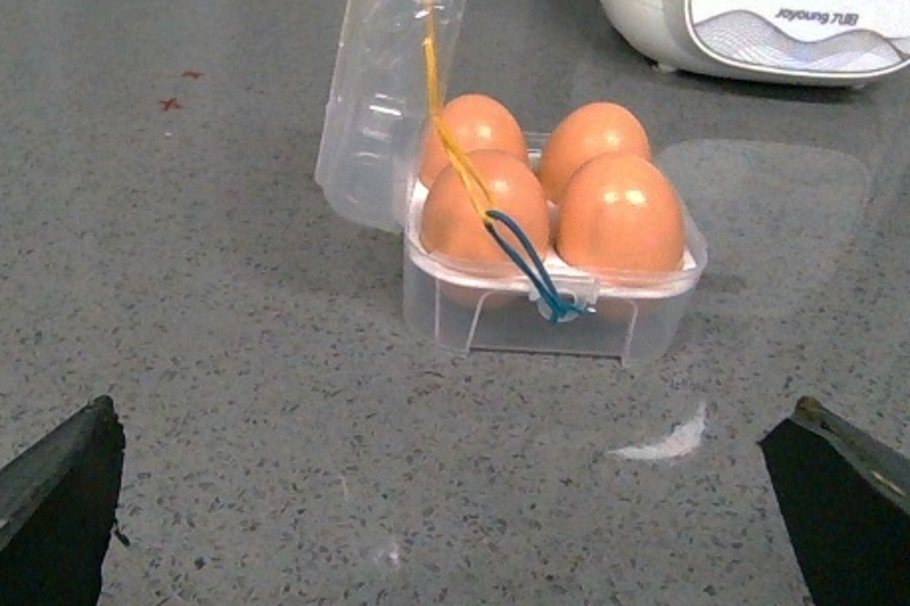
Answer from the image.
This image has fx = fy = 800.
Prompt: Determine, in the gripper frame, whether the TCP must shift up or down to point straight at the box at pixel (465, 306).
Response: down

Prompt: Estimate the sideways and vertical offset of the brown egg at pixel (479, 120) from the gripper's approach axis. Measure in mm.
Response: right 30 mm, then down 30 mm

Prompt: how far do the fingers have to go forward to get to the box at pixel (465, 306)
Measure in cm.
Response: 13.7 cm

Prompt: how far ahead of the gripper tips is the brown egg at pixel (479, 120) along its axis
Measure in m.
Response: 0.197 m

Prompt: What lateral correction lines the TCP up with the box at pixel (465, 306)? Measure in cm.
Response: right 2.1 cm

